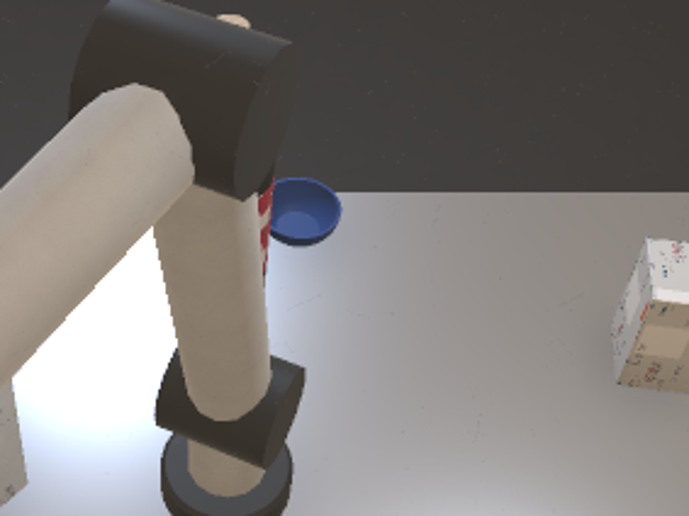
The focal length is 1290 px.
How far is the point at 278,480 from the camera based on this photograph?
1.049 metres

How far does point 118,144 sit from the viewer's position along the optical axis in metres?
0.593

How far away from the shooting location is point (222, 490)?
1.027 m

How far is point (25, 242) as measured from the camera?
56.1cm

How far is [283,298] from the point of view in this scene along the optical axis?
1.223 metres

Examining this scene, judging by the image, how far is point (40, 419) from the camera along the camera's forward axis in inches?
43.43

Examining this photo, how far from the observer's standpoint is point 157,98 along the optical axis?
1.995 ft

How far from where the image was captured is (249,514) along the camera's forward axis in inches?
40.38
